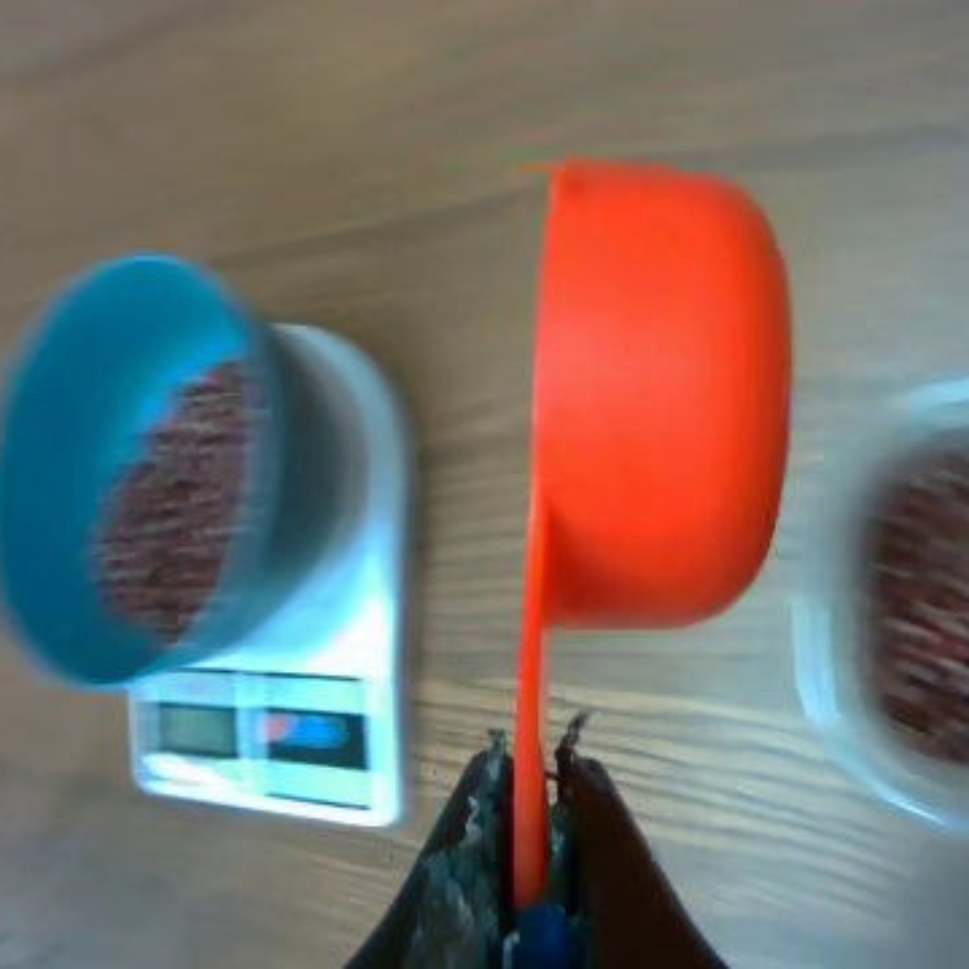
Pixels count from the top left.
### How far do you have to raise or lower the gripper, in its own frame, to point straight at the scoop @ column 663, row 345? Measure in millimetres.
45 millimetres up

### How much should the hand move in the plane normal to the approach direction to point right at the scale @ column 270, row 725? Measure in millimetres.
132 millimetres to the left and 194 millimetres down

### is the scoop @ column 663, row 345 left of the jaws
No

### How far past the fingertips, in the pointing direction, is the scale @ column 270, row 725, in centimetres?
24.0 centimetres

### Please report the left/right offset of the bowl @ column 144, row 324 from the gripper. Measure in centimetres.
18.4 centimetres to the left

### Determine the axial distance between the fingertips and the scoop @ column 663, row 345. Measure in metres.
0.019 metres

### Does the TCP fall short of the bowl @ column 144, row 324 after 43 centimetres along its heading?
No

